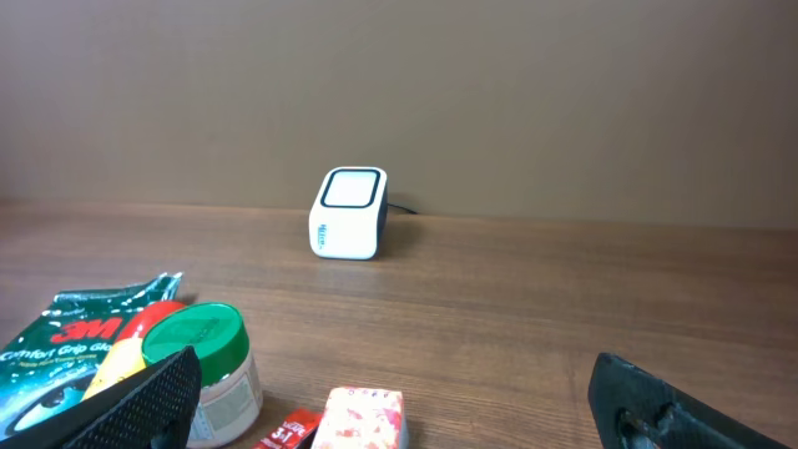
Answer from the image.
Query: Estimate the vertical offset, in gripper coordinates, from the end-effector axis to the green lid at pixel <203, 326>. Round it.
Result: down by 11 cm
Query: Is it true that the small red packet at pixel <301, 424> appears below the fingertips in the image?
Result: yes
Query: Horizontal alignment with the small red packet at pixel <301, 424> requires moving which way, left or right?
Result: left
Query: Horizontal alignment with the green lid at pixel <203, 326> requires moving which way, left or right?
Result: left
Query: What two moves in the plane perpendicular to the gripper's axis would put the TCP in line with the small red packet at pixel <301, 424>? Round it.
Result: left by 7 cm, down by 18 cm
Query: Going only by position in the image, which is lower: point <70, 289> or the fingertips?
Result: the fingertips
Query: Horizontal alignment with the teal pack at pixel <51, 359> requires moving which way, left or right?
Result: left
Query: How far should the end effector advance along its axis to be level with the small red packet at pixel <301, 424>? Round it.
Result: about 13 cm
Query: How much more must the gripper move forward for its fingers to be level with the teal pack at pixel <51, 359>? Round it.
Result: about 20 cm
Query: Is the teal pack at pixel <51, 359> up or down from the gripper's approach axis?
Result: down
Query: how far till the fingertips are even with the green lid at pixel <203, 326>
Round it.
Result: about 15 cm
